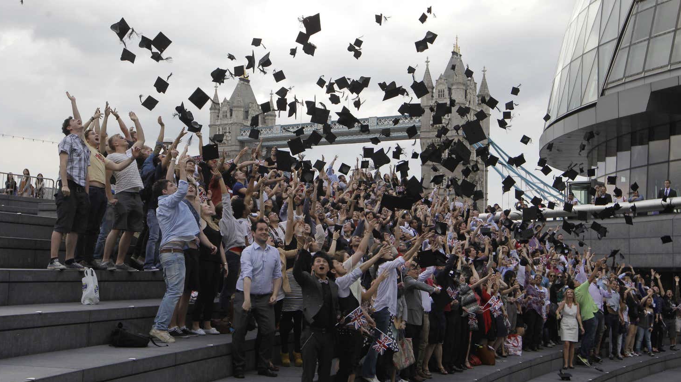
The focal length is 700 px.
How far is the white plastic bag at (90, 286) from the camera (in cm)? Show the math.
Endpoints: (90, 268), (90, 304)
Actual size ≈ 38.7 cm
Size in pixels = 304 - 268 = 36 px
Distance from the camera = focal length * actual size / size in pixels = 700 * 38.7 / 36 = 752.5 cm
